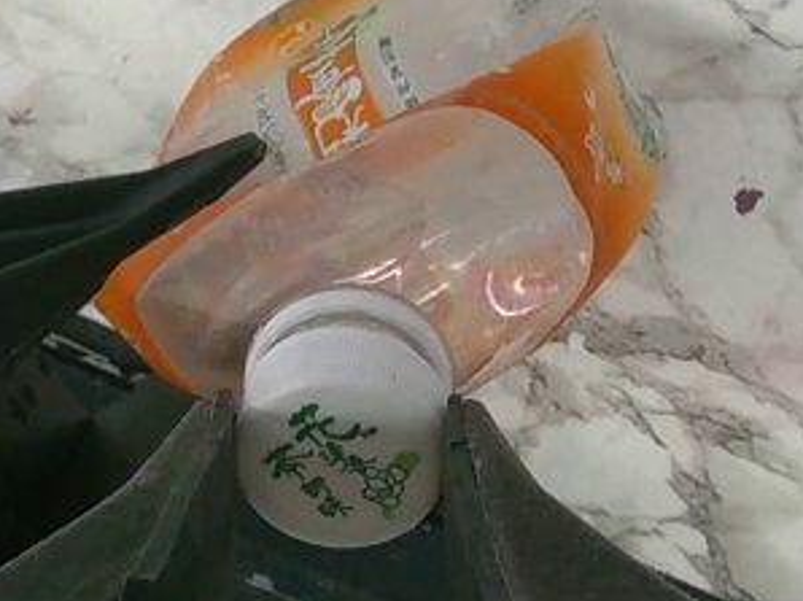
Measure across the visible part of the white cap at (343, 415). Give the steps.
Actual span: about 3.8 cm
Opposite edges: (324, 545), (363, 289)
Apparent span = sqrt((363 - 324)^2 + (545 - 289)^2) = 259 px
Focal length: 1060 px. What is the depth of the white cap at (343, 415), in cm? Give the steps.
Distance from the camera = focal length * actual span / apparent span = 1060 * 3.8 / 259 = 15.6 cm
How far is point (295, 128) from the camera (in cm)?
22.9
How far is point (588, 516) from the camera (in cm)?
39.1
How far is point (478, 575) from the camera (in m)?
0.09
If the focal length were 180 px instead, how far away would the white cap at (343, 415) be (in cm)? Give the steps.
Distance from the camera = focal length * actual span / apparent span = 180 * 3.8 / 259 = 2.6 cm
